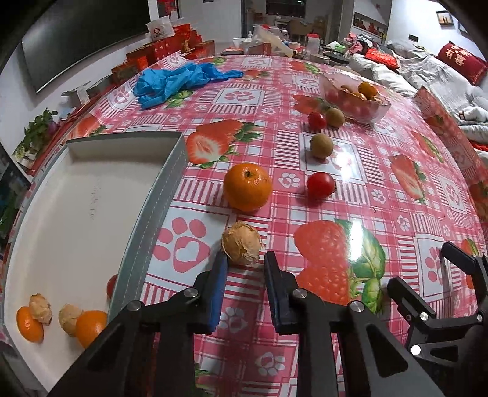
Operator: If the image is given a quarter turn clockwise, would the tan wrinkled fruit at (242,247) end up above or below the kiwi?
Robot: Above.
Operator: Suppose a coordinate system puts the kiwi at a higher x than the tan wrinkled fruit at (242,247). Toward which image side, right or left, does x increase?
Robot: Right.
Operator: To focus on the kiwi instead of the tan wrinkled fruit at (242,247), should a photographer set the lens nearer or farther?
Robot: Farther.
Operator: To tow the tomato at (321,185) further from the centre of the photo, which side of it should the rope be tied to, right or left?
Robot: Right.
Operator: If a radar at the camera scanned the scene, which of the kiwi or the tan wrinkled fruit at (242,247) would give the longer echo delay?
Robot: The kiwi.
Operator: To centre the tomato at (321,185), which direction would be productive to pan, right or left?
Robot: Right.
